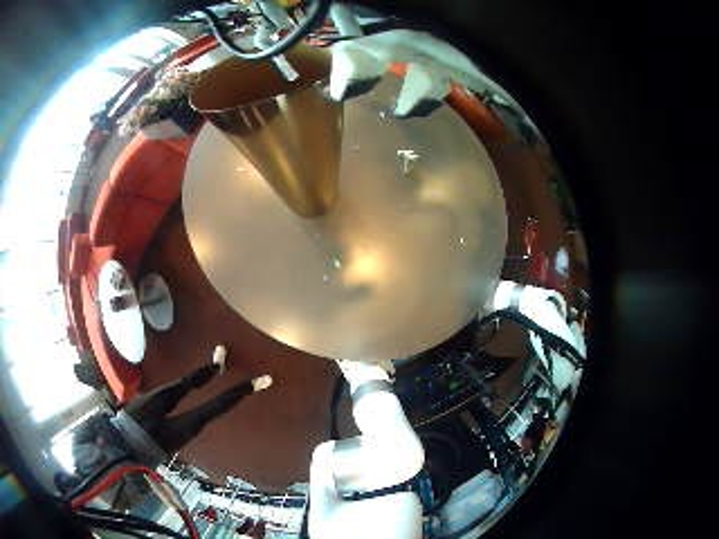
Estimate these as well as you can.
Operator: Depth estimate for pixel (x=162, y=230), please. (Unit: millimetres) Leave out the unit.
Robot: 1299
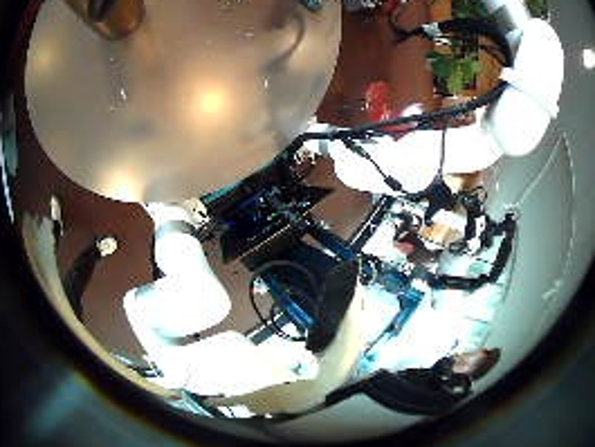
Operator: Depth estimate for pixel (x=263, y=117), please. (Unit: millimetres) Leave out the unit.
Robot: 334
